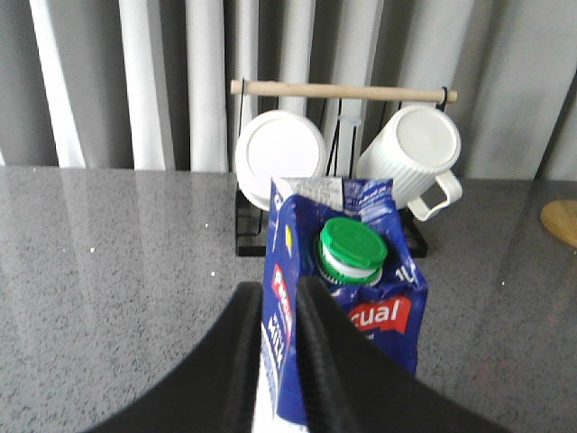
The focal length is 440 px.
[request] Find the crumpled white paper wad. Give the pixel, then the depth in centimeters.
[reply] I'd need a view that shows the crumpled white paper wad, and this one doesn't.
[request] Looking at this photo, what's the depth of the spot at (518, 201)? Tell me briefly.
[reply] Roughly 66.1 centimetres.
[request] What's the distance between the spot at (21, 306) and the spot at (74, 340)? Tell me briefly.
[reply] Around 7.4 centimetres, point to point.
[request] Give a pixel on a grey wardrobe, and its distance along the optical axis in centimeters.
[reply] I don't see any grey wardrobe in this image.
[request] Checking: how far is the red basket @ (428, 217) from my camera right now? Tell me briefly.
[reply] This image doesn't seem to have a red basket in it.
